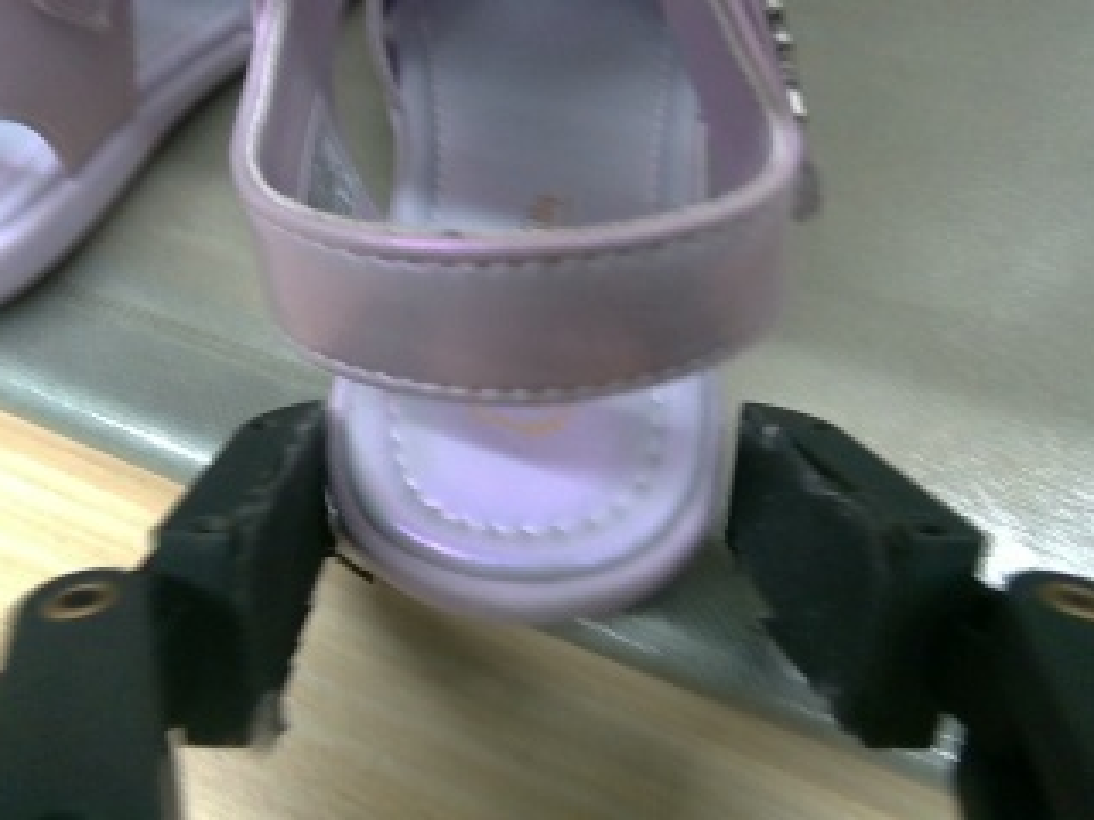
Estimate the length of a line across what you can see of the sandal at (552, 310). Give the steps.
Physical size ≈ 4.9 cm
Endpoints: (275, 310), (774, 310)
Apparent size = 774 - 275 = 499 px
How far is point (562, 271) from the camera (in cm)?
6.1
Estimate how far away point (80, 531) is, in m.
0.122
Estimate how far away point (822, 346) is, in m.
0.127
